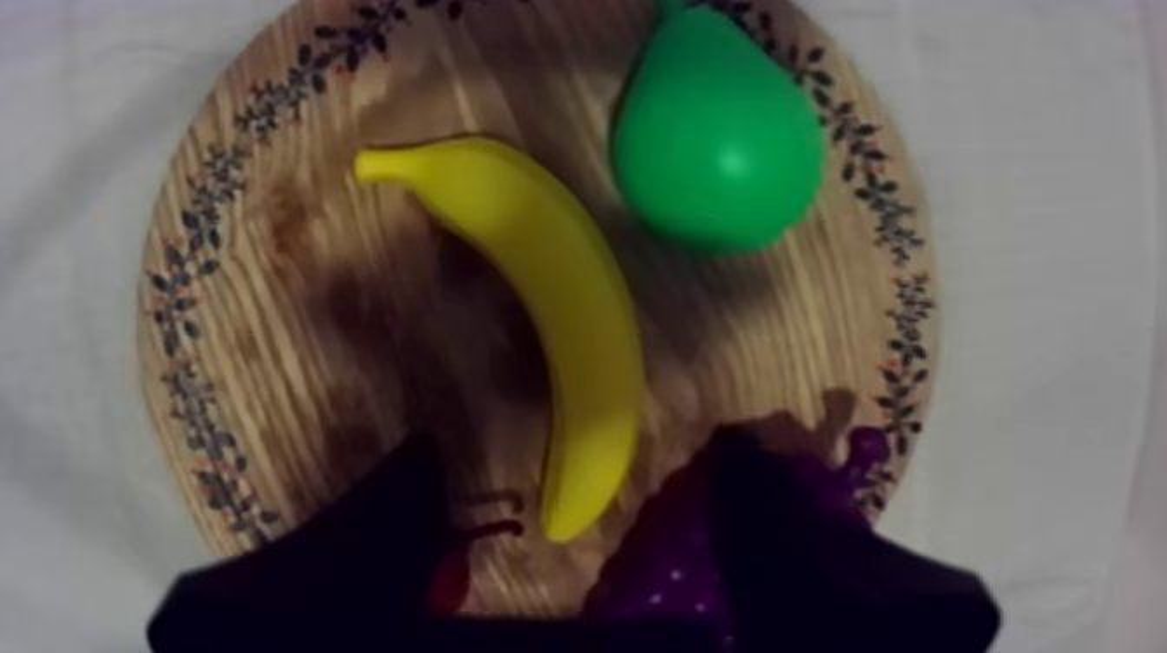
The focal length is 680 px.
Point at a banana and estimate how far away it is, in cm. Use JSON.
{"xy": [495, 198], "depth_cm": 19.8}
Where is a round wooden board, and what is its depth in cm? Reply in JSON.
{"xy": [334, 334], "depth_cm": 21.8}
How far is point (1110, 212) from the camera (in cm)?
27.9
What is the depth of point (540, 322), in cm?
20.4
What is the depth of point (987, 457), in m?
0.287
